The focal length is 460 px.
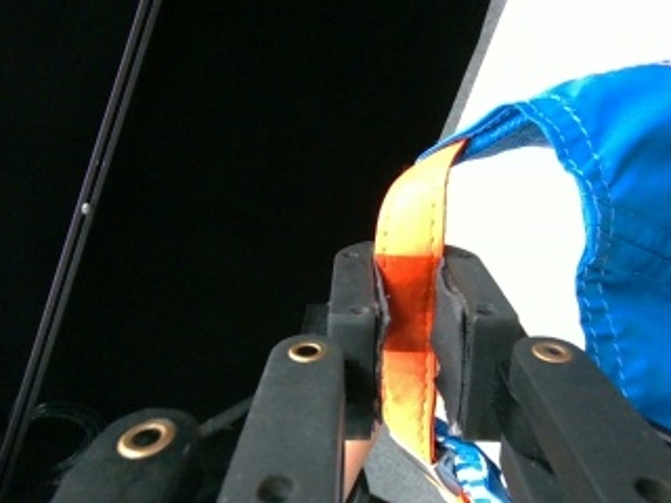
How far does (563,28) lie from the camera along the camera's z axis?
518 millimetres

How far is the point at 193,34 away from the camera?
1022 millimetres

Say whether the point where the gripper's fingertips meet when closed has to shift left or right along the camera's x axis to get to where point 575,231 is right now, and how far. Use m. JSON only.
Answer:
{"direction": "right", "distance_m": 0.223}

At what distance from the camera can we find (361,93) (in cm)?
118.4

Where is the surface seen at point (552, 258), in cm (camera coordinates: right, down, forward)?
(22.3, 0.8, 45.3)

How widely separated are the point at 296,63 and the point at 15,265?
2.547 ft

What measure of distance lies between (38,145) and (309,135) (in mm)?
587

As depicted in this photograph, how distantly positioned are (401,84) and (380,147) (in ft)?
0.573

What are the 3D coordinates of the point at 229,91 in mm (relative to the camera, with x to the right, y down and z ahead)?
(-245, -375, 1080)

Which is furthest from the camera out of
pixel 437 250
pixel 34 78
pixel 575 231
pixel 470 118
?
pixel 34 78

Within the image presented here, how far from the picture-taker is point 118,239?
1089mm

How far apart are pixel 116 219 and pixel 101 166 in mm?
123

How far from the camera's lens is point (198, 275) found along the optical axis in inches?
46.76

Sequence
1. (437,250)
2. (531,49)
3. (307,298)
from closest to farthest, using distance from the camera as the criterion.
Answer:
(437,250) < (531,49) < (307,298)

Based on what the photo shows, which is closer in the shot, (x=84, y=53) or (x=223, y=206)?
(x=84, y=53)

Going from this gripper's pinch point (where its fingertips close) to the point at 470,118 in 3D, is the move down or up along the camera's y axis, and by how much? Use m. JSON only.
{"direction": "up", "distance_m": 0.193}

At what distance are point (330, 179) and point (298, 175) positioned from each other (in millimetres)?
87

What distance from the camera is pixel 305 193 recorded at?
1218mm

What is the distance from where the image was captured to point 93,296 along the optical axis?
110.7 cm

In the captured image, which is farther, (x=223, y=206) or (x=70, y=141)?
(x=223, y=206)

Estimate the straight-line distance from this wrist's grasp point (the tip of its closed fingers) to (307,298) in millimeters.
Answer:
1217

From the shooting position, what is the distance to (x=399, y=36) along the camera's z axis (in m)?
1.175

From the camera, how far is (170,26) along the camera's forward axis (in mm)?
1003

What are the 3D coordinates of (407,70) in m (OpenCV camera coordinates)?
(0.195, -0.486, 1.208)

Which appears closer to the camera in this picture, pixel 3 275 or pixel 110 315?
pixel 3 275

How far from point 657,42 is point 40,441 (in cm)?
147.9

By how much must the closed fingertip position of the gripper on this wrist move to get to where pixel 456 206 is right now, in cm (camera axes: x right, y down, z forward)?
(14.6, -6.7, 49.0)
